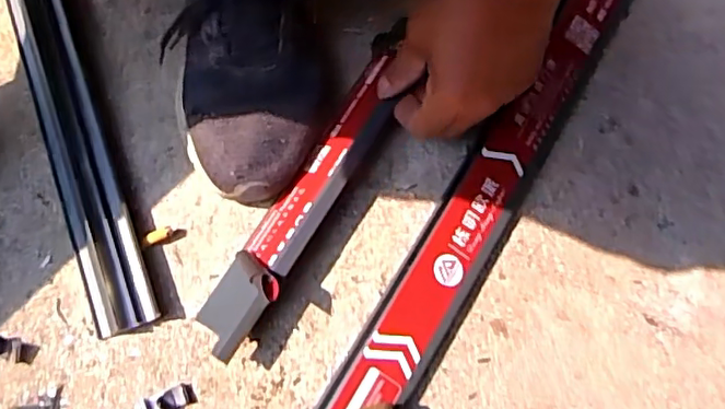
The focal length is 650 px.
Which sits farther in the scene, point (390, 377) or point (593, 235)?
point (593, 235)

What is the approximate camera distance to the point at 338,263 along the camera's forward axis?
0.478 meters

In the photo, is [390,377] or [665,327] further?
[665,327]

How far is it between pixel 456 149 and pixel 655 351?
0.667ft

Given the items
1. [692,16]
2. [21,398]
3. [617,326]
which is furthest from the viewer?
[692,16]

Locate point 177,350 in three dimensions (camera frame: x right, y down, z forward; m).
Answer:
(-0.130, 0.102, 0.444)

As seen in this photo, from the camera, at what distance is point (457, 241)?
475 millimetres

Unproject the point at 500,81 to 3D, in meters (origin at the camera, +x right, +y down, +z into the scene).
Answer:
(0.087, -0.079, 0.426)

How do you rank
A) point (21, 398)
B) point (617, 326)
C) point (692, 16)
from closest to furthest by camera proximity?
point (21, 398), point (617, 326), point (692, 16)

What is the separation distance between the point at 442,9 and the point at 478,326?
0.730 ft

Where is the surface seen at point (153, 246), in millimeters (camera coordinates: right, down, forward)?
(-152, 31, 458)

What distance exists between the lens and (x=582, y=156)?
1.753 feet

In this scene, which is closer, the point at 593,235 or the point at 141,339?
the point at 141,339

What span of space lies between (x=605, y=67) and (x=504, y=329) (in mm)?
242

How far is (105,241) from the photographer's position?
44.9cm

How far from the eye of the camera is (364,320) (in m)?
0.465

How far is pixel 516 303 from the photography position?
1.594ft

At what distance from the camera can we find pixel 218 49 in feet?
1.459

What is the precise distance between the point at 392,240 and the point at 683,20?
33.0 centimetres

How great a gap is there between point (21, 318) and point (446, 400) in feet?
0.992

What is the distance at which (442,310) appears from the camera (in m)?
0.460

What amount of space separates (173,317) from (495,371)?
231 millimetres

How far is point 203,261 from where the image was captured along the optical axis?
466 millimetres
